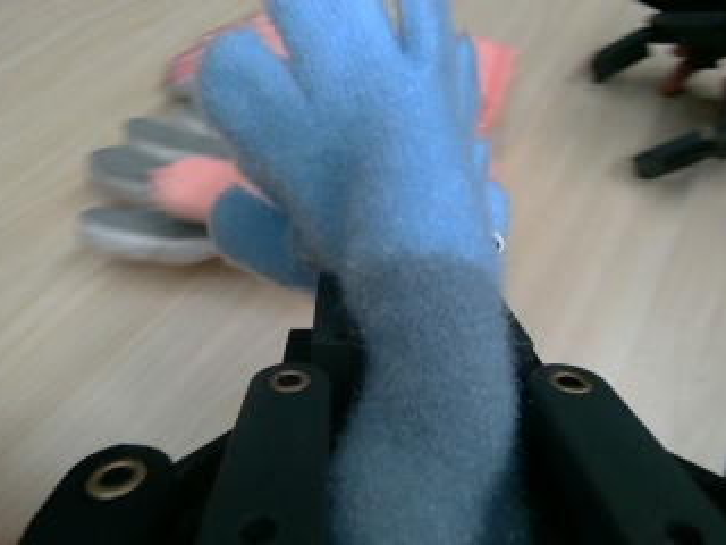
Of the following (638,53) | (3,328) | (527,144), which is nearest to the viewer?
(3,328)

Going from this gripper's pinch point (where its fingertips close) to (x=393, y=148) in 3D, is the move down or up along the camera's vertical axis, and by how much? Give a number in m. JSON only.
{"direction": "up", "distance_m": 0.030}

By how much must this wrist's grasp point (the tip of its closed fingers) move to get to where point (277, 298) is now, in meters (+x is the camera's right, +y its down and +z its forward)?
(-0.053, 0.006, 0.144)

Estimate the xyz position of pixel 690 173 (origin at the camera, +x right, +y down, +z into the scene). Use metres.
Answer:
(0.227, -0.068, 0.342)

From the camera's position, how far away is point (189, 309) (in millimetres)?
248

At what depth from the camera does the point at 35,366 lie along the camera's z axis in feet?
0.74

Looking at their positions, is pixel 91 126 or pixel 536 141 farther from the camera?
pixel 536 141

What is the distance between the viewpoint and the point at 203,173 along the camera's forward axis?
224 mm

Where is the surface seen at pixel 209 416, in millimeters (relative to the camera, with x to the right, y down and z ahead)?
(-70, 66, 225)

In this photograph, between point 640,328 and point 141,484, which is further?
point 640,328

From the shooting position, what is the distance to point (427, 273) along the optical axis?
0.08 meters

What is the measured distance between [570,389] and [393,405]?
1.07 inches

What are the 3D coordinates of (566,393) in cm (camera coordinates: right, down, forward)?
(3.0, 1.8, 7.3)

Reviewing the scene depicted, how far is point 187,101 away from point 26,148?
98 mm

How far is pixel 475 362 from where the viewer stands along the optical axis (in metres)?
0.08

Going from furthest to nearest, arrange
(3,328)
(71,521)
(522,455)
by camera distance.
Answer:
(3,328), (522,455), (71,521)

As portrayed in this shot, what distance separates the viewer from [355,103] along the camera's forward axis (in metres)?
0.10

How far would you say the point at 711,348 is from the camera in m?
0.28

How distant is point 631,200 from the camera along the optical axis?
32.2 cm

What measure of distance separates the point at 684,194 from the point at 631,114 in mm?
75

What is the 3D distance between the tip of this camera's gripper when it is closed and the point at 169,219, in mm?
167

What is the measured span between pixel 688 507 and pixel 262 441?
47mm

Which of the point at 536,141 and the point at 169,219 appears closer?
the point at 169,219

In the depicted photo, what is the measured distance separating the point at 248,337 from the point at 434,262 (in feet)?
0.59

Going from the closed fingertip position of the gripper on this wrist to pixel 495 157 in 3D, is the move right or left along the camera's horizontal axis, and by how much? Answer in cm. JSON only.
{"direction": "right", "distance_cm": 8.0}

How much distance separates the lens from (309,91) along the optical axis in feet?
0.33

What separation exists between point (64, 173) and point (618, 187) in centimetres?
34.4
